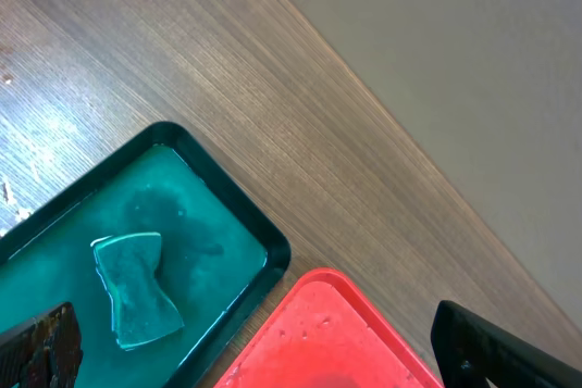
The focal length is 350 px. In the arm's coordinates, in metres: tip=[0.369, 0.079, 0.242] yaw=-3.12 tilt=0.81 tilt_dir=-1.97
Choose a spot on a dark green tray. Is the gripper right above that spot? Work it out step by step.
Dark green tray: pixel (221, 240)
Spot straight below the gripper: (149, 301)
Gap right in the image ≈ 0.069 m
Gap up in the image ≈ 0.059 m
Image right, in the arm's axes = (cos(yaw), sin(yaw)) = (cos(-3.12), sin(-3.12)) = (-1.000, -0.022)
Image up, in the arm's axes = (-sin(yaw), cos(yaw)) = (0.022, -1.000)
Move = gap right * image right + gap up * image up = 0.069 * (-1.000, -0.022) + 0.059 * (0.022, -1.000) = (-0.068, -0.061) m
Goal = tip + move = (0.369, 0.079) + (-0.068, -0.061) = (0.301, 0.018) m
Distance to move = sqrt((-0.068)^2 + (-0.061)^2) = 0.091 m
Lined up (within 0.02 m)? 0.091 >= 0.02, so no
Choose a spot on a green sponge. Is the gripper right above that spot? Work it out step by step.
Green sponge: pixel (146, 318)
Spot straight below the gripper: (149, 301)
Gap right in the image ≈ -0.001 m
Gap up in the image ≈ -0.015 m
Image right, in the arm's axes = (cos(yaw), sin(yaw)) = (cos(-3.12), sin(-3.12)) = (-1.000, -0.022)
Image up, in the arm's axes = (-sin(yaw), cos(yaw)) = (0.022, -1.000)
Move = gap right * image right + gap up * image up = -0.001 * (-1.000, -0.022) + (-0.015) * (0.022, -1.000) = (0.001, 0.015) m
Goal = tip + move = (0.369, 0.079) + (0.001, 0.015) = (0.370, 0.094) m
Distance to move = sqrt(0.001^2 + 0.015^2) = 0.015 m
Lined up (within 0.02 m)? 0.015 < 0.02, so yes
